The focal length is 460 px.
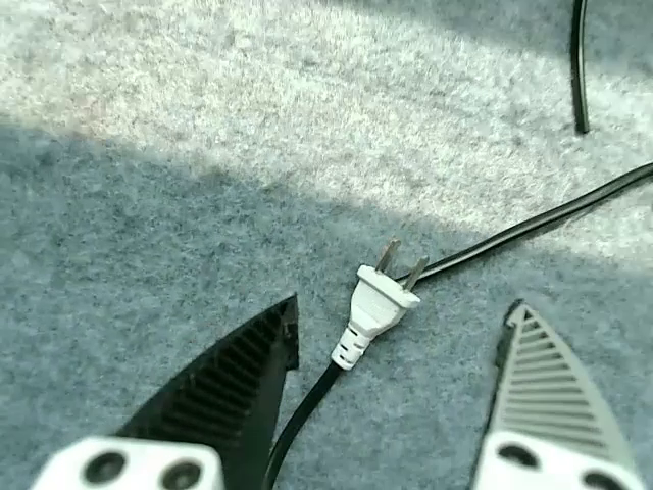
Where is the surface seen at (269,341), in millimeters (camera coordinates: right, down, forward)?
(-13, 23, 109)

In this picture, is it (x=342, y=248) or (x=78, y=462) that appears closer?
(x=78, y=462)

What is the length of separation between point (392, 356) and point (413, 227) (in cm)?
5.2

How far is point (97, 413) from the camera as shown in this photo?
169 millimetres

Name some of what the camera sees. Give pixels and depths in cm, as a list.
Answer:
- carpet [154, 121]: 17.0 cm

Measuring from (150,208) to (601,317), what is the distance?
0.18 m

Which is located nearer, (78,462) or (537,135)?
(78,462)

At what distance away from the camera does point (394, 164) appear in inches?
7.14

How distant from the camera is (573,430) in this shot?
0.08m

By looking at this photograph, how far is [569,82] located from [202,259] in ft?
0.54

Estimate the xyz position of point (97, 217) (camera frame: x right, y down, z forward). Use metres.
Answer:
(-0.083, -0.010, 0.167)

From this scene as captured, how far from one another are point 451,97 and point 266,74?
74mm

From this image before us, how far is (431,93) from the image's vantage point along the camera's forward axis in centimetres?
18.4

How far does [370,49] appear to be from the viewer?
182 mm

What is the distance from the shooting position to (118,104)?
0.17m

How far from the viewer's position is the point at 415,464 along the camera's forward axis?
183mm

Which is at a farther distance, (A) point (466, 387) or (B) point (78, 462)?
(A) point (466, 387)

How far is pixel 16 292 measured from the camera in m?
0.16
